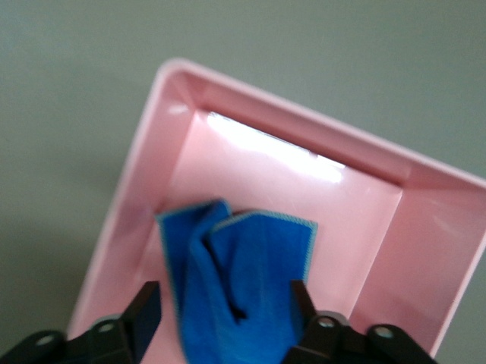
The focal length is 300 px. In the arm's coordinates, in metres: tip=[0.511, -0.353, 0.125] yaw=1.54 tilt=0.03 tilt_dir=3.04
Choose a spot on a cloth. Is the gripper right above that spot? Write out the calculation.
Cloth: pixel (233, 265)
Going straight down, the gripper lands at: (231, 243)
Offset right in the image ≈ 0.003 m
Offset up in the image ≈ -0.018 m
Image right, in the arm's axes = (cos(yaw), sin(yaw)) = (cos(1.54), sin(1.54)) = (0.031, 1.000)
Image up, in the arm's axes = (-sin(yaw), cos(yaw)) = (-1.000, 0.031)
Move = offset right × image right + offset up × image up = 0.003 × (0.031, 1.000) + (-0.018) × (-1.000, 0.031) = (0.018, 0.002) m
New position = tip + move = (0.511, -0.353) + (0.018, 0.002) = (0.529, -0.351) m
Distance to move = √(0.018² + 0.002²) = 0.018 m
Lined up (within 0.02 m)? 0.018 < 0.02, so yes
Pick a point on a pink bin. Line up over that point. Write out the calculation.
Pink bin: pixel (400, 216)
Going straight down, the gripper lands at: (231, 243)
Offset right in the image ≈ 0.165 m
Offset up in the image ≈ 0.015 m
Image right, in the arm's axes = (cos(yaw), sin(yaw)) = (cos(1.54), sin(1.54)) = (0.031, 1.000)
Image up, in the arm's axes = (-sin(yaw), cos(yaw)) = (-1.000, 0.031)
Move = offset right × image right + offset up × image up = 0.165 × (0.031, 1.000) + 0.015 × (-1.000, 0.031) = (-0.010, 0.165) m
New position = tip + move = (0.511, -0.353) + (-0.010, 0.165) = (0.501, -0.188) m
Distance to move = √((-0.010)² + 0.165²) = 0.165 m
Lined up already (within 0.02 m)? 0.165 ≥ 0.02, so no
